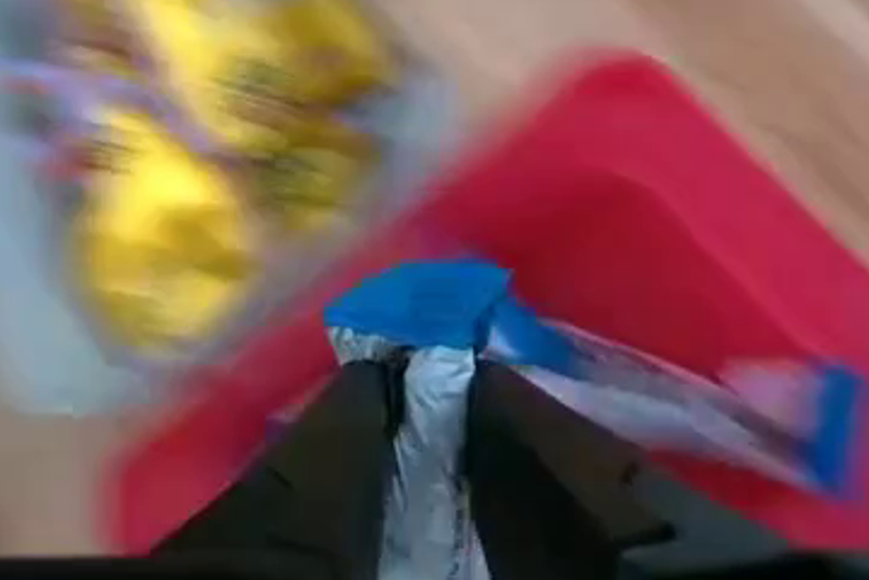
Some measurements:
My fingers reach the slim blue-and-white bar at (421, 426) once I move 0.00 m to the left, 0.00 m down and 0.01 m back.
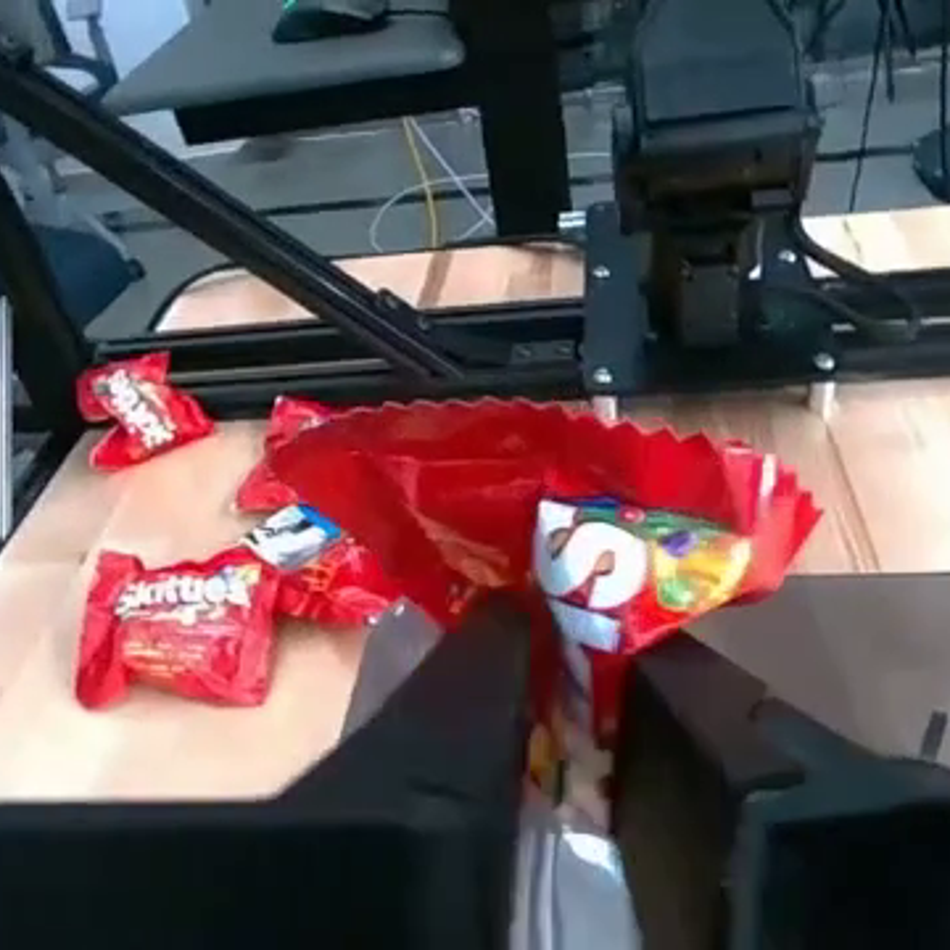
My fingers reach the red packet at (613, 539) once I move 0.00 m to the right, 0.02 m up and 0.02 m back.
